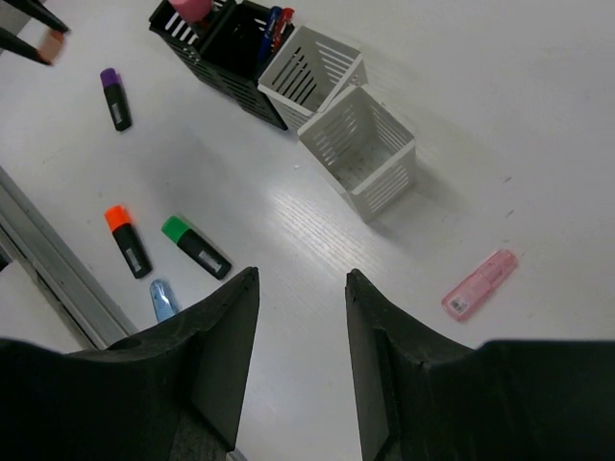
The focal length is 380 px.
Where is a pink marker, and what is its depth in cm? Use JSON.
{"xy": [473, 292], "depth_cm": 36.2}
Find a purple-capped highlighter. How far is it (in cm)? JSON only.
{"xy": [111, 84], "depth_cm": 55.1}
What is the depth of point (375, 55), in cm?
46.5
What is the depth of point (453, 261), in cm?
38.5
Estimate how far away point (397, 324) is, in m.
0.09
